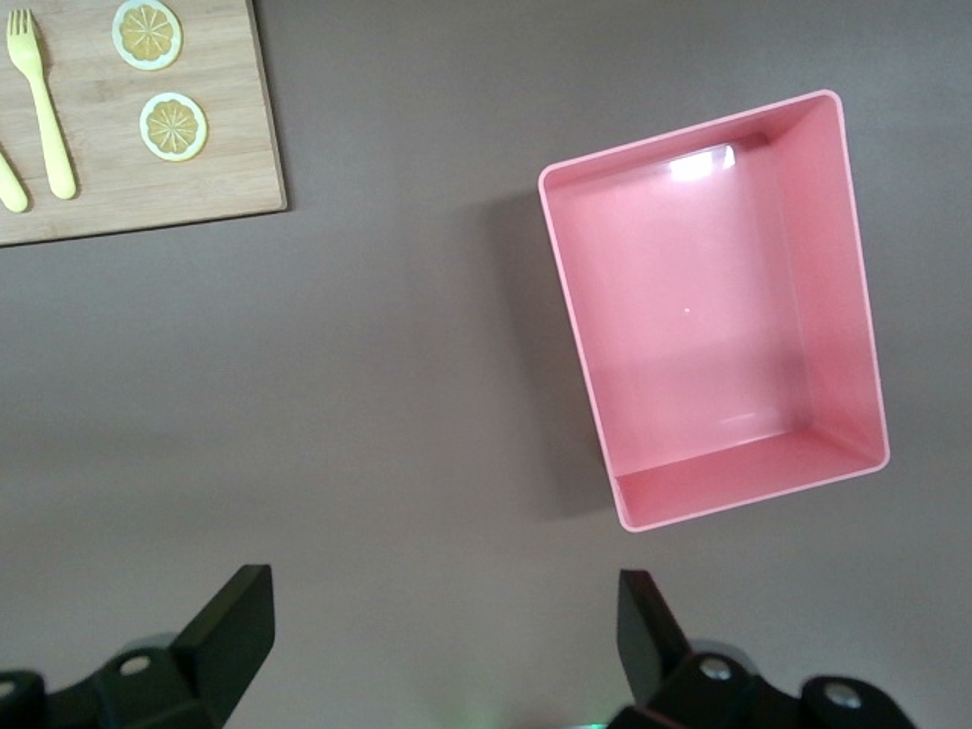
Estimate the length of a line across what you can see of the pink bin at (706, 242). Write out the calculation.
Actual span ≈ 25.1 cm
Opposite edges: (577, 348), (865, 278)
Apparent span = √((865 − 577)² + (348 − 278)²) = 296 px
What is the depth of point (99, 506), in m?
0.61
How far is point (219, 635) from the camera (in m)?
0.12
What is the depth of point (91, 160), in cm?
53.6
